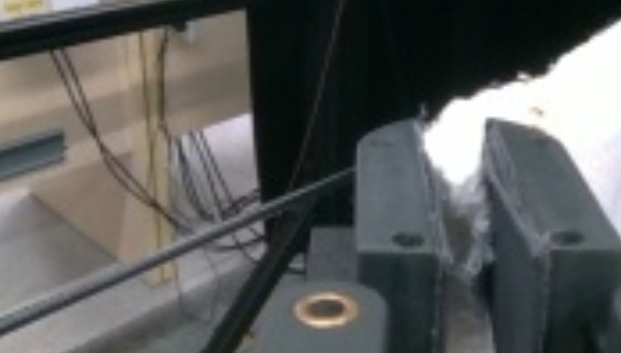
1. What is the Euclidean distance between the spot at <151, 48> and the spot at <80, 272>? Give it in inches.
It's about 22.4 inches.
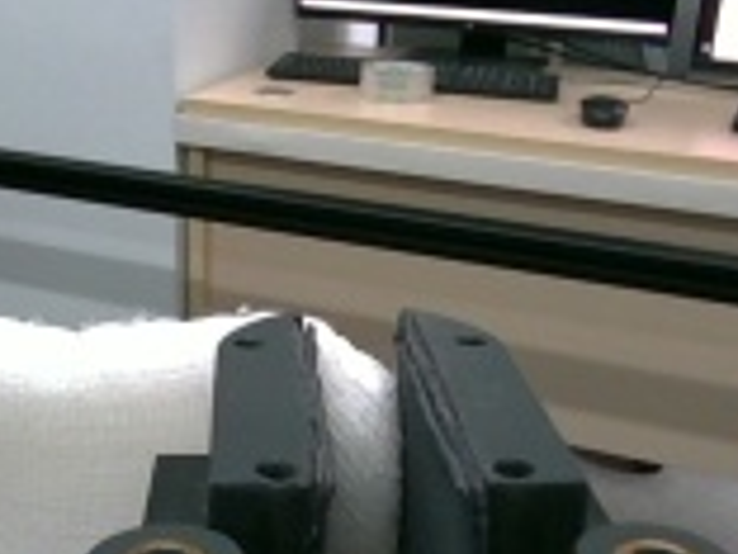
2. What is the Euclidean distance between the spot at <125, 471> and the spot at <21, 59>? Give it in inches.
It's about 58.2 inches.
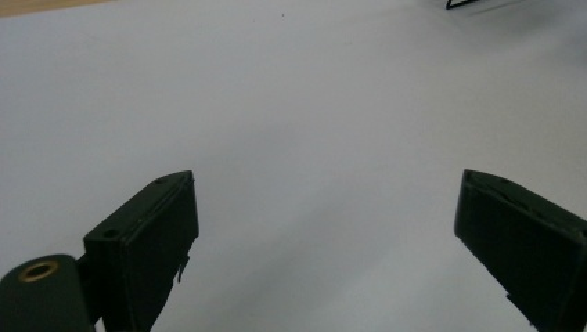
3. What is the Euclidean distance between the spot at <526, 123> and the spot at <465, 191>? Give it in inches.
It's about 8.4 inches.
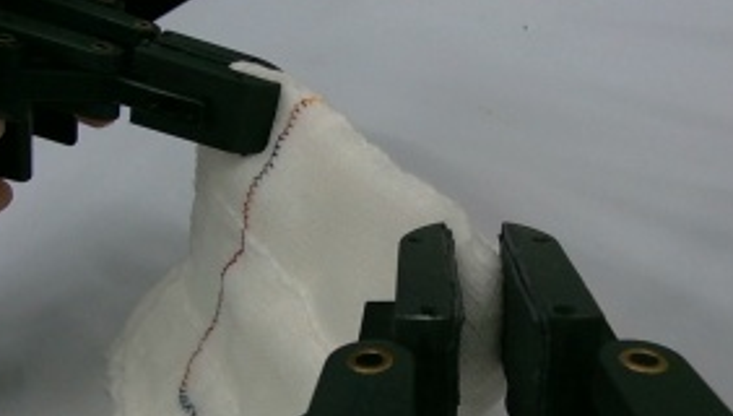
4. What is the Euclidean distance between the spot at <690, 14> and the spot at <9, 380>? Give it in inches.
It's about 14.7 inches.
